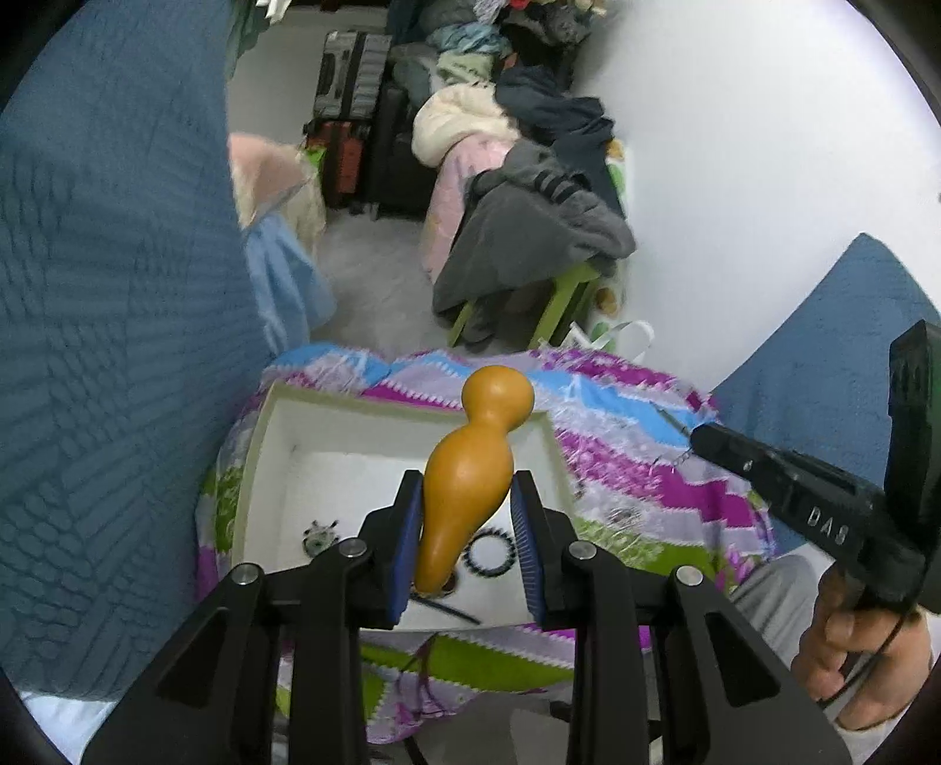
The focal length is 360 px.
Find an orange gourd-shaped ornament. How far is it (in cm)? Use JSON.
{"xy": [469, 474], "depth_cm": 10.8}
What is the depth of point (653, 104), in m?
0.700
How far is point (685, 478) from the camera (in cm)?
46.0
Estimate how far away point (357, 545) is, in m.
0.076
